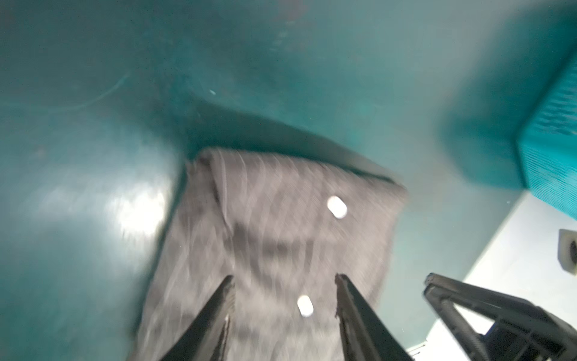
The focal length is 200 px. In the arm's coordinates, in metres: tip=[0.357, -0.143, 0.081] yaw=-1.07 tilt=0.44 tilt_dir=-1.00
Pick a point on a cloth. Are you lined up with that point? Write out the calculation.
Cloth: at (255, 227)
Where the gripper would land: (250, 223)
Offset right in the image ≈ 0.003 m
Offset up in the image ≈ -0.004 m
Image right, in the arm's axes = (cos(yaw), sin(yaw)) = (cos(-1.07), sin(-1.07)) = (0.480, -0.877)
Image up, in the arm's axes = (-sin(yaw), cos(yaw)) = (0.877, 0.480)
Move = offset right × image right + offset up × image up = 0.003 × (0.480, -0.877) + (-0.004) × (0.877, 0.480) = (-0.002, -0.005) m
Target = tip + move = (0.357, -0.143) + (-0.002, -0.005) = (0.355, -0.148) m
Length of the move = √((-0.002)² + (-0.005)²) = 0.005 m
Lined up (within 0.02 m)? 0.005 < 0.02, so yes
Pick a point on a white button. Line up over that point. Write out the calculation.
White button: at (337, 207)
Where the gripper would land: (250, 223)
Offset right in the image ≈ 0.072 m
Offset up in the image ≈ -0.006 m (measured in the arm's xy plane; from this camera angle, the point appears above the landing spot)
Image right, in the arm's axes = (cos(yaw), sin(yaw)) = (cos(-1.07), sin(-1.07)) = (0.480, -0.877)
Image up, in the arm's axes = (-sin(yaw), cos(yaw)) = (0.877, 0.480)
Move = offset right × image right + offset up × image up = 0.072 × (0.480, -0.877) + (-0.006) × (0.877, 0.480) = (0.029, -0.066) m
Target = tip + move = (0.357, -0.143) + (0.029, -0.066) = (0.386, -0.209) m
Length of the move = √(0.029² + (-0.066)²) = 0.072 m
Already lined up (within 0.02 m)? 0.072 ≥ 0.02, so no
